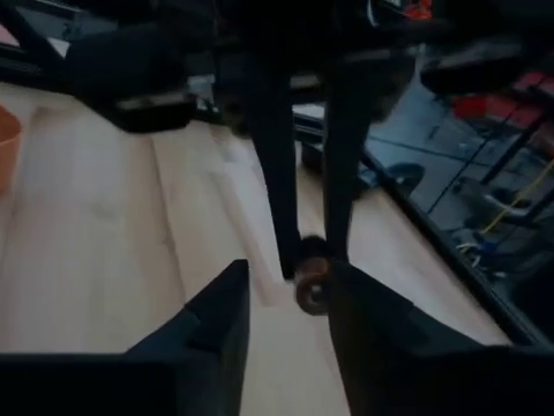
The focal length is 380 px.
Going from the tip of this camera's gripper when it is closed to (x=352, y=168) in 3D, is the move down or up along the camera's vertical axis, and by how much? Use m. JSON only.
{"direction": "up", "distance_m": 0.034}

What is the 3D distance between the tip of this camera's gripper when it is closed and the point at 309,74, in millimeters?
79

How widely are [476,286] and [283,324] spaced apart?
0.308 metres

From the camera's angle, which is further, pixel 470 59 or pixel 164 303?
pixel 164 303

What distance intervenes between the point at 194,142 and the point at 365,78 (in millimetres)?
406

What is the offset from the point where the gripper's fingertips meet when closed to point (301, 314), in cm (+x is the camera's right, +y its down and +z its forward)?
(2.1, 8.0, 24.5)

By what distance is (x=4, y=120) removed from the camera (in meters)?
0.310

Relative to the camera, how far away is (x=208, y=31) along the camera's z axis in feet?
0.462

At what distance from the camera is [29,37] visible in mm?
419

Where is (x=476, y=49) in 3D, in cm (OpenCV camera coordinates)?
(7.7, -6.2, 15.2)

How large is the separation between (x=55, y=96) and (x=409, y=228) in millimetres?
525

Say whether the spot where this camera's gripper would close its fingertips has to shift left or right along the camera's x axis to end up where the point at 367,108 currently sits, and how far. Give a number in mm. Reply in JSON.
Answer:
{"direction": "right", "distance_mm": 32}

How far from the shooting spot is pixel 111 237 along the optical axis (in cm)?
32.5

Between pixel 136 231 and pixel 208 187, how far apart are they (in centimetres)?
12.2

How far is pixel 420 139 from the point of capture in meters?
4.027

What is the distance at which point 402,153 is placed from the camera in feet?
11.539

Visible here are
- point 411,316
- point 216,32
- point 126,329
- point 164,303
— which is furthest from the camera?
point 164,303

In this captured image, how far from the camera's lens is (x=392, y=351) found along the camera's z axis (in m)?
0.064

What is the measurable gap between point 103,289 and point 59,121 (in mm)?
247

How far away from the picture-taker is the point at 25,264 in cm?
27.0

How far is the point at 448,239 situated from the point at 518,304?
2129 mm

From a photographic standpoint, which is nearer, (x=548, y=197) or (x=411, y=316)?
(x=411, y=316)

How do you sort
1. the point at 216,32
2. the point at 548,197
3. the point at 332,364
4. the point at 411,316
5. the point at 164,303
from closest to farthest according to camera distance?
the point at 411,316, the point at 216,32, the point at 164,303, the point at 332,364, the point at 548,197

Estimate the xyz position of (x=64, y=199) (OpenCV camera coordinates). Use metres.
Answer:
(-0.199, -0.008, 0.336)

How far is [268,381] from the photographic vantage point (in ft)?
0.938

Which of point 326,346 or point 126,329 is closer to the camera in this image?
point 126,329

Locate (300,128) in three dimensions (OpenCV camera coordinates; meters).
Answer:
(0.040, -0.139, 0.674)
